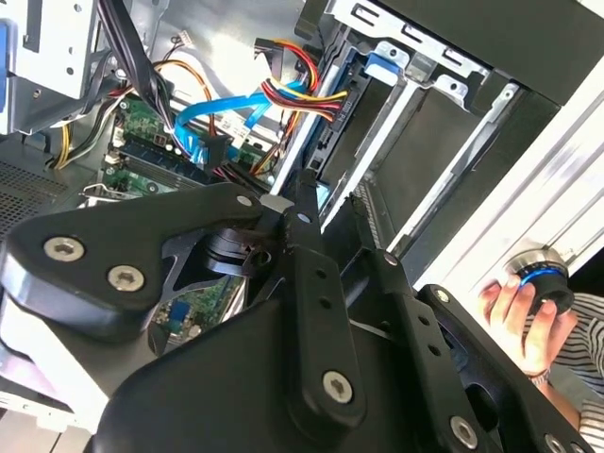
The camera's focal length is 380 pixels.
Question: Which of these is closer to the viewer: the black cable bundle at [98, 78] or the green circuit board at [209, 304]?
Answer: the black cable bundle

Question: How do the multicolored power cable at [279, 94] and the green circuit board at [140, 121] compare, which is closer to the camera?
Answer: the multicolored power cable

